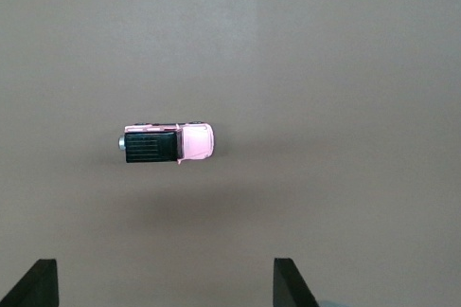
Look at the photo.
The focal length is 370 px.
fingers to the pink jeep toy forward along the approach axis - 0.326 metres
vertical aim offset for the pink jeep toy, gripper frame - up: 0.014 metres
L/R of the pink jeep toy w.r.t. gripper - left
